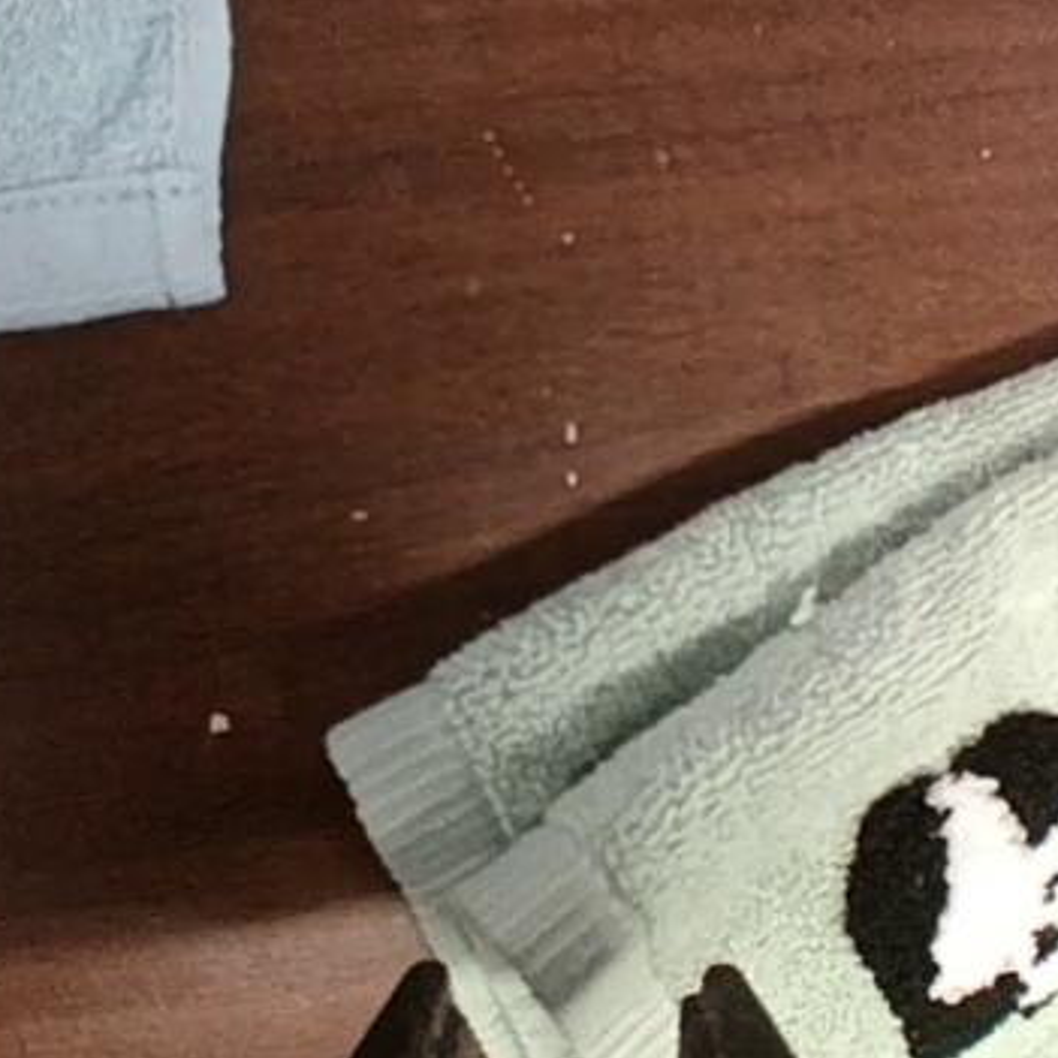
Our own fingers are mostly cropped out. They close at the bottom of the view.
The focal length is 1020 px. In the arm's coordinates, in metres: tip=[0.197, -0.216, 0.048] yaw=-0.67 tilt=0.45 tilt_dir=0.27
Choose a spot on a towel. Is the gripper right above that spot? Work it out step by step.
Towel: pixel (996, 724)
Spot straight below the gripper: (543, 955)
Gap right in the image ≈ 0.068 m
Gap up in the image ≈ 0.017 m
Image right, in the arm's axes = (cos(yaw), sin(yaw)) = (cos(-0.67), sin(-0.67)) = (0.784, -0.621)
Image up, in the arm's axes = (-sin(yaw), cos(yaw)) = (0.621, 0.784)
Move = gap right * image right + gap up * image up = 0.068 * (0.784, -0.621) + 0.017 * (0.621, 0.784) = (0.064, -0.029) m
New position = tip + move = (0.197, -0.216) + (0.064, -0.029) = (0.261, -0.245) m
Length of the move = sqrt(0.064^2 + (-0.029)^2) = 0.070 m
Lined up (within 0.02 m)? 0.070 >= 0.02, so no
